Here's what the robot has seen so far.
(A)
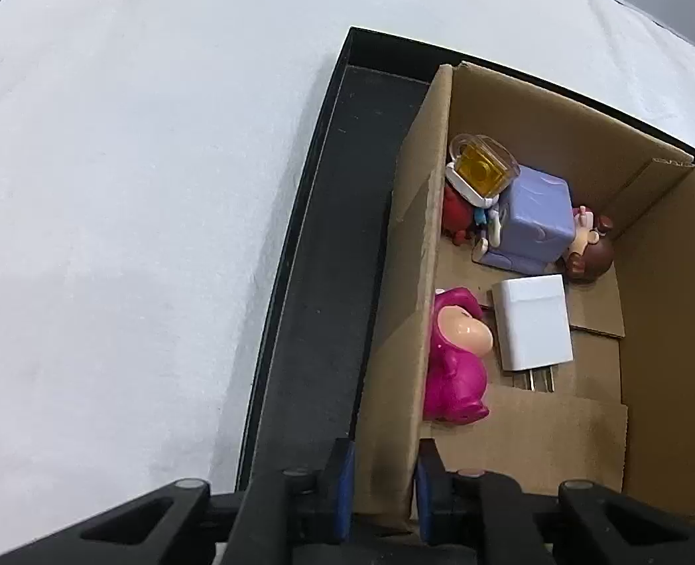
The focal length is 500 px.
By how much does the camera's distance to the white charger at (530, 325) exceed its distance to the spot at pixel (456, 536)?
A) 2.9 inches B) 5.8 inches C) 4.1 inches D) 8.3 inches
B) 5.8 inches
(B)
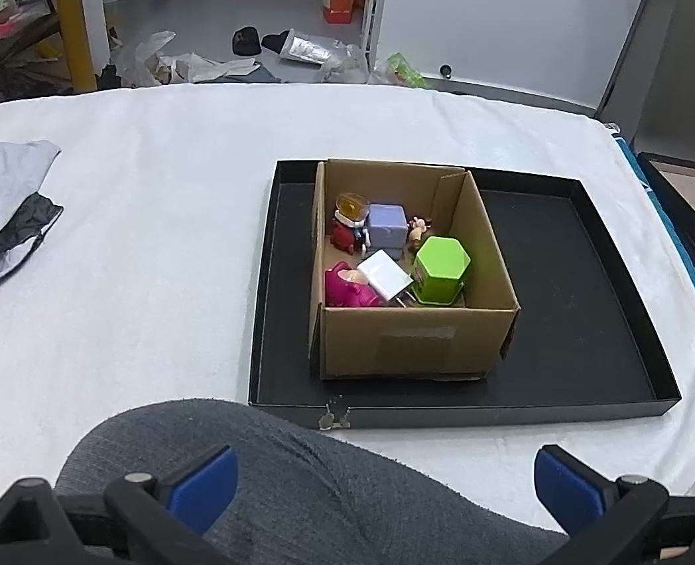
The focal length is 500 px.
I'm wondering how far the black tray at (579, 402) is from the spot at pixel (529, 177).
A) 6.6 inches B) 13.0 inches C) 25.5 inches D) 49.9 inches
B) 13.0 inches
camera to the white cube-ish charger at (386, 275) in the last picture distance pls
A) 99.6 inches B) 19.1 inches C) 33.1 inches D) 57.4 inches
B) 19.1 inches
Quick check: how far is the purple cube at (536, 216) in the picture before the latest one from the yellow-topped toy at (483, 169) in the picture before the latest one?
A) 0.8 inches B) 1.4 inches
B) 1.4 inches
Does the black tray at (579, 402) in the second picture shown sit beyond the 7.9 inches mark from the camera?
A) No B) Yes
B) Yes
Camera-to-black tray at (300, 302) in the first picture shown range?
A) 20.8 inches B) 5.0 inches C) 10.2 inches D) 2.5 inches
C) 10.2 inches
